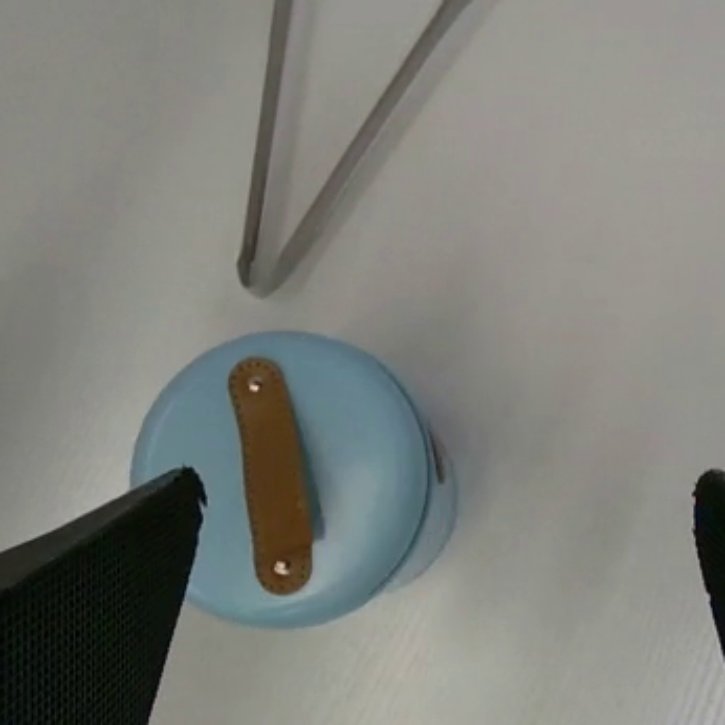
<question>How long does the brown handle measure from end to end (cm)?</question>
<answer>8.2</answer>
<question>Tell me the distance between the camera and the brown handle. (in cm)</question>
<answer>28.7</answer>
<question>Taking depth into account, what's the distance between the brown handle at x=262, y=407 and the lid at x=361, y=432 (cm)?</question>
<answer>3.5</answer>
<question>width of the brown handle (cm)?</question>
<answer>2.0</answer>
